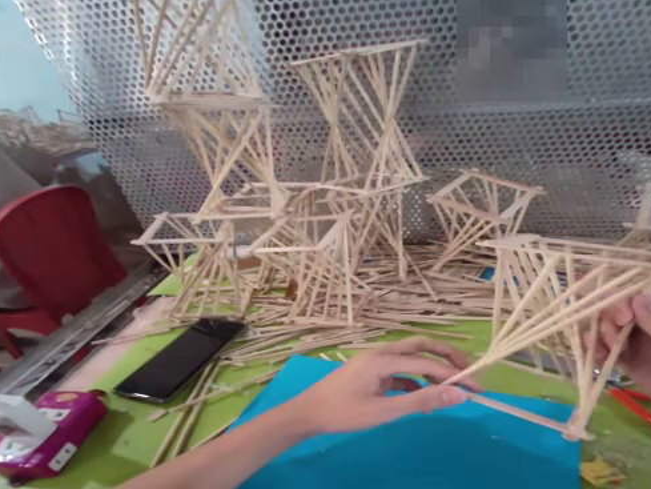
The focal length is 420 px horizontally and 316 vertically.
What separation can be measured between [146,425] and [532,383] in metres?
0.387

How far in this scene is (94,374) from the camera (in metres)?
0.467

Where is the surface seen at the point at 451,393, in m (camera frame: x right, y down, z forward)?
(0.088, 0.136, 0.263)

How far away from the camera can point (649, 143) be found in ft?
3.207

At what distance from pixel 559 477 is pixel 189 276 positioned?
1.625 ft

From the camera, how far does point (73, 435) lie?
0.348 meters

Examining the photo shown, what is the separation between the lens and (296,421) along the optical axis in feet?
0.897

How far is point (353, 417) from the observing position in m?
0.270

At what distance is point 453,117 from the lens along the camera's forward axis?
1.194 m

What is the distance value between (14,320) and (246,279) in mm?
1249

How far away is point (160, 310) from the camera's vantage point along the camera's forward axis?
58.7 centimetres

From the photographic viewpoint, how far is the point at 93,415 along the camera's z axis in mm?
383

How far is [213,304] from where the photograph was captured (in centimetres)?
56.8

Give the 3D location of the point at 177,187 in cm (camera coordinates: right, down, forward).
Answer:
(-22.6, -10.5, 71.6)

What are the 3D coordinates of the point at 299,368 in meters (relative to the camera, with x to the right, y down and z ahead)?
(-0.029, 0.177, 0.430)

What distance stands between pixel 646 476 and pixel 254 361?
0.389 m
